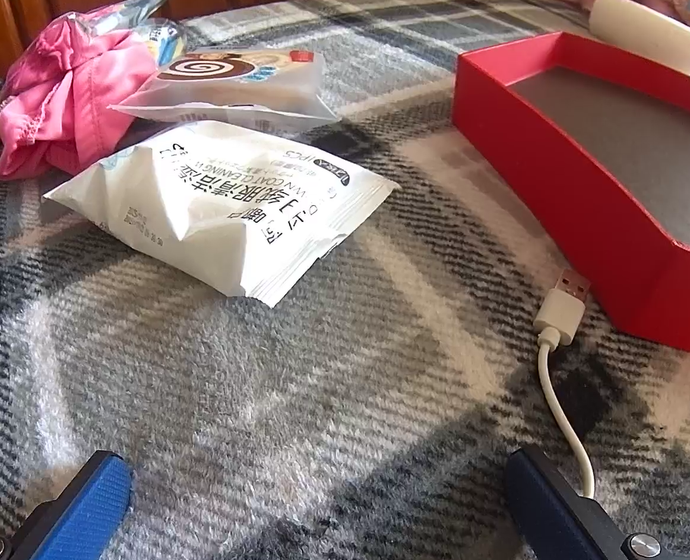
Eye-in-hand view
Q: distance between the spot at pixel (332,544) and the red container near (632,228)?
5.1 inches
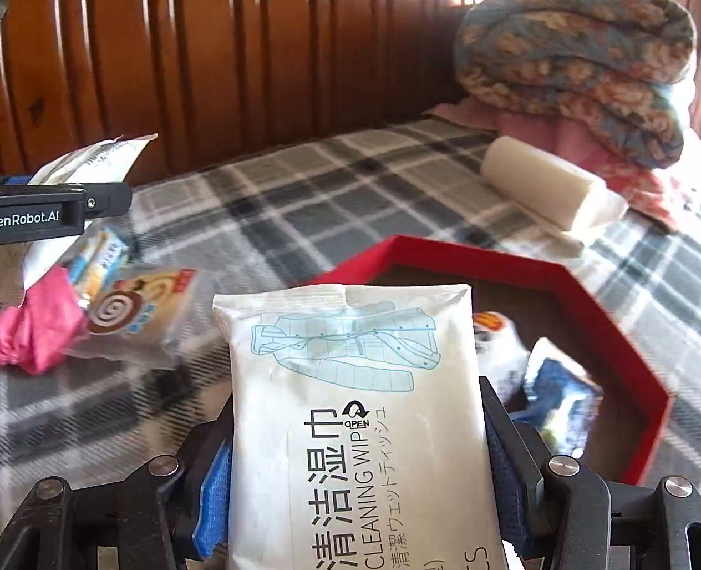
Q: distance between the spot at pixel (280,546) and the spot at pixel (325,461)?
1.0 inches
